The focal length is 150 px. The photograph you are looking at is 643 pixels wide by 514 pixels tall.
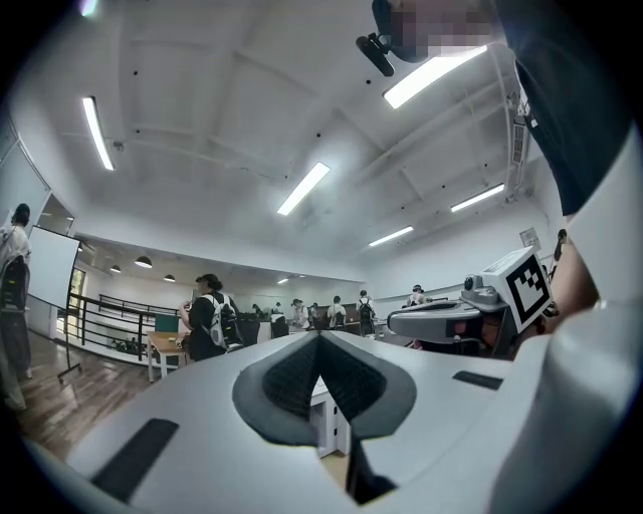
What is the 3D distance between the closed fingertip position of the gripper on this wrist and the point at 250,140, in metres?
3.053

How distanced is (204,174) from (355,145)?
9.927ft

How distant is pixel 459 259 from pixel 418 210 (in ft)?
6.423

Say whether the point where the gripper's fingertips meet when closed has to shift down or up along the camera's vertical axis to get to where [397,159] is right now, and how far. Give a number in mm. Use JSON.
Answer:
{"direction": "up", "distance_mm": 1821}

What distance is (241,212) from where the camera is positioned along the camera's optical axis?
11.244 ft

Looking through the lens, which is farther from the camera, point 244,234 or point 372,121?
point 244,234

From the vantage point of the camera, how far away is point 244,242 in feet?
10.893

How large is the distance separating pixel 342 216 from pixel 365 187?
3.561 ft

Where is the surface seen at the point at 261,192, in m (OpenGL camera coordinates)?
(-1.308, 1.476, -3.151)

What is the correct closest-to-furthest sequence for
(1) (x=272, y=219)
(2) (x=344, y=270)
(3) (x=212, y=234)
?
1. (3) (x=212, y=234)
2. (1) (x=272, y=219)
3. (2) (x=344, y=270)

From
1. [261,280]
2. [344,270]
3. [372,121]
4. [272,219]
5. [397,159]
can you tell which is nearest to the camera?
[372,121]

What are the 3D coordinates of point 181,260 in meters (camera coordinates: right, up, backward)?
(-6.092, -0.140, -5.317)

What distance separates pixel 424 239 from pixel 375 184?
2797 mm

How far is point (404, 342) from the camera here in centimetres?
162.3

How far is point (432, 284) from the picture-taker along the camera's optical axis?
402.1 cm

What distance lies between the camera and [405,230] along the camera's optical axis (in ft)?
11.050

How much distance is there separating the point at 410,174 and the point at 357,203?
1.364m

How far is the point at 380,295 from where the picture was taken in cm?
528.5

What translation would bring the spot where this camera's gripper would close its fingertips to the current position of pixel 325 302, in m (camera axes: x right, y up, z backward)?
(0.266, -2.273, -7.444)

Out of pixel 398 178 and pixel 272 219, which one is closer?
pixel 398 178

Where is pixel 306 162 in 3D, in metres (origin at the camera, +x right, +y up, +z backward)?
(-0.235, 1.767, -2.530)

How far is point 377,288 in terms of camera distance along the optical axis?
541.9cm

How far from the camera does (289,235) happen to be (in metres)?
4.157

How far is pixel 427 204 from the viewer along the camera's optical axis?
3.297 metres

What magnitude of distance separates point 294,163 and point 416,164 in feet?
7.725

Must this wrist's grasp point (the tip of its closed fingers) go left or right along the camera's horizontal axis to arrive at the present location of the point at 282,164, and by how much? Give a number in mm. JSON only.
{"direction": "left", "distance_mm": 701}

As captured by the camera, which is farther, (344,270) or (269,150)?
(344,270)
